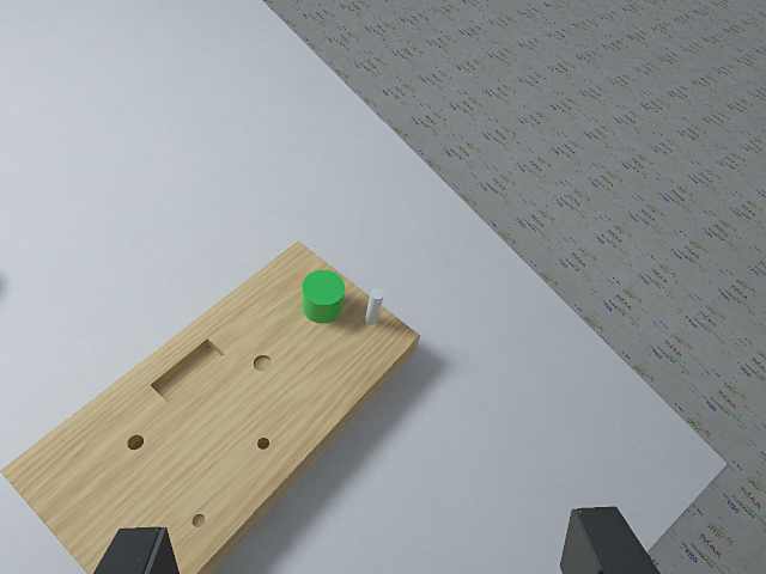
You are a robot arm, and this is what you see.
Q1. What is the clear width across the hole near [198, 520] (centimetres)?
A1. 0.6 centimetres

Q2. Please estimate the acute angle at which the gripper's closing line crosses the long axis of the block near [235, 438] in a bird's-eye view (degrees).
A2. 48°

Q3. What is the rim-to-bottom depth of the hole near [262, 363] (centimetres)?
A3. 0.4 centimetres

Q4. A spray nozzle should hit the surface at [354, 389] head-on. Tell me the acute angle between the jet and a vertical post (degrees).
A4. 0°

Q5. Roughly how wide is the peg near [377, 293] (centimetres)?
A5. 0.7 centimetres

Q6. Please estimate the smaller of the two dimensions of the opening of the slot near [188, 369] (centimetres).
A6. 1.4 centimetres

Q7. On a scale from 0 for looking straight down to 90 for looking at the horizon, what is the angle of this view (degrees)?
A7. 35°

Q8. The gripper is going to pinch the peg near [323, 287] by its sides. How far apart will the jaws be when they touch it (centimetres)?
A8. 2.4 centimetres

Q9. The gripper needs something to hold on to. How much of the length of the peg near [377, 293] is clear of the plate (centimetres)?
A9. 2.8 centimetres

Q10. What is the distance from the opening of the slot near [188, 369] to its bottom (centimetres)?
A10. 0.7 centimetres

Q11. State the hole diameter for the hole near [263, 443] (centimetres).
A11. 0.6 centimetres

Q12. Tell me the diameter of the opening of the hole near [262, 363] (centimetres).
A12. 1.0 centimetres

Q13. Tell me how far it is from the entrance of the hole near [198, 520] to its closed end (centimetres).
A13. 0.3 centimetres

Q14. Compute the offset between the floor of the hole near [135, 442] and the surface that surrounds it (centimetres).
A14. 0.9 centimetres

